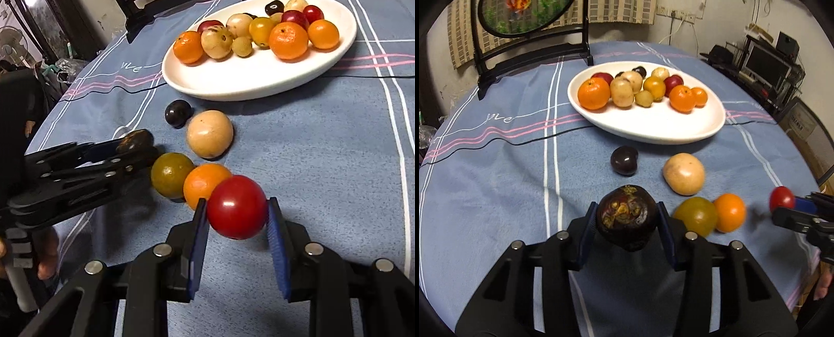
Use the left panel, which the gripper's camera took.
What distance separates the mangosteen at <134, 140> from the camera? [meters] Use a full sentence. The mangosteen at <134, 140> sits 0.23 m from the camera.
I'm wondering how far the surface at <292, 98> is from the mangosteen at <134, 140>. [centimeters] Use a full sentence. The actual distance between the mangosteen at <134, 140> and the surface at <292, 98> is close to 16 cm.
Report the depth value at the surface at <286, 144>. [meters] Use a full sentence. The surface at <286, 144> lies at roughly 0.19 m from the camera.
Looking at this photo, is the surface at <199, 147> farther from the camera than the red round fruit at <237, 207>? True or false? true
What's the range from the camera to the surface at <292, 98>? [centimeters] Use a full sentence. The surface at <292, 98> is at a depth of 21 cm.
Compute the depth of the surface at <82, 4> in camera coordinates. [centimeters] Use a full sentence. In camera coordinates, the surface at <82, 4> has a depth of 127 cm.
